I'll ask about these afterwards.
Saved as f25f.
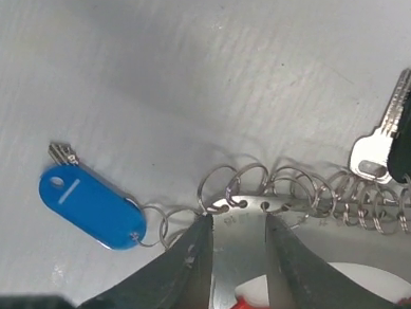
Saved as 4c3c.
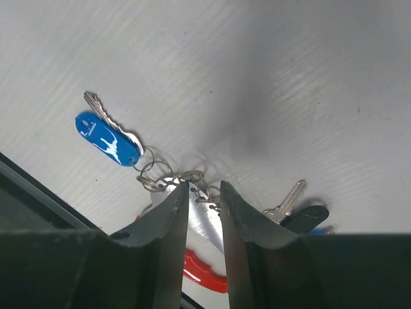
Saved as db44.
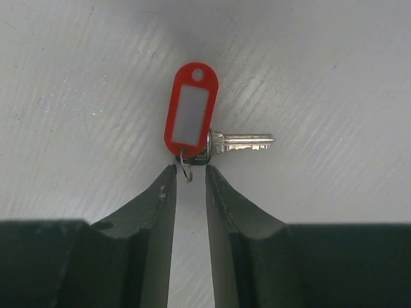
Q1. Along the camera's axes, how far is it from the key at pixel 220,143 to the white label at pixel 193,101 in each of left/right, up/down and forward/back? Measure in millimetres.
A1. Left by 14 millimetres, up by 21 millimetres, back by 9 millimetres

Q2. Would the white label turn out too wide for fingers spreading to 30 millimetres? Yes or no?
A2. No

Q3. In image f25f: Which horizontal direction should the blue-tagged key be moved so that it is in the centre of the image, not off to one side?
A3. Right

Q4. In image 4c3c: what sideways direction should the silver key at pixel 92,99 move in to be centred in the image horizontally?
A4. Right

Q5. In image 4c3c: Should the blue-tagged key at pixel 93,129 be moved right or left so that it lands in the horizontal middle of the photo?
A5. Right

